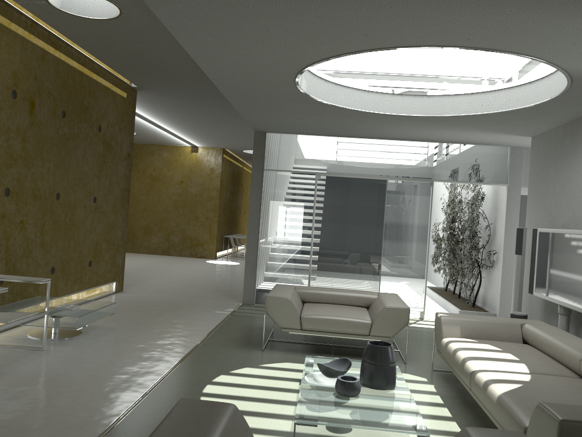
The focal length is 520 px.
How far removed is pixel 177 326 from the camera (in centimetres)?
626

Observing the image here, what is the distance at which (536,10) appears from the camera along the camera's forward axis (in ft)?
10.0

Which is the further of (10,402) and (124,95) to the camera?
(124,95)

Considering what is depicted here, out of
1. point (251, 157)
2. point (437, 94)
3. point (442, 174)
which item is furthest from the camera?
point (251, 157)

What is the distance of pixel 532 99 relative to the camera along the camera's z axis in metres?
5.29

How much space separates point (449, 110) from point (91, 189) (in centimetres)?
480

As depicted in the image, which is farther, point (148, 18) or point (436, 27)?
point (148, 18)

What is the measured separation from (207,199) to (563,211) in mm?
11072

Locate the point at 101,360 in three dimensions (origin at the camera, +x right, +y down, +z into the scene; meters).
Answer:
(-1.70, 1.27, 4.69)

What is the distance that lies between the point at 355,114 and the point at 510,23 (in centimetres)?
314

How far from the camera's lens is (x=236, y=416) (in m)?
2.20

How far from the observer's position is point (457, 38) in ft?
11.8

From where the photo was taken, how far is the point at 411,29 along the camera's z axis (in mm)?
3499

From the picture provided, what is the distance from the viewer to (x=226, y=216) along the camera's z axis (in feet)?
54.7

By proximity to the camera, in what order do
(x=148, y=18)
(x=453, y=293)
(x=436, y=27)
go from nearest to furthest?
1. (x=436, y=27)
2. (x=148, y=18)
3. (x=453, y=293)

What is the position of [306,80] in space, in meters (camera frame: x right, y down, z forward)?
(0.16, -1.42, 5.41)

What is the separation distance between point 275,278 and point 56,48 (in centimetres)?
436

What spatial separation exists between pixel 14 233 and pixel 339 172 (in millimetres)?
4572

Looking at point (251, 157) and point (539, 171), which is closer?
point (539, 171)

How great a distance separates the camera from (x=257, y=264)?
8186 millimetres

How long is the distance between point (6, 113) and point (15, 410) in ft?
10.2

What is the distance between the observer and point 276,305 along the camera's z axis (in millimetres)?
5393

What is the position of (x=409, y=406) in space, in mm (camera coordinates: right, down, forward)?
(783, 1246, 3485)
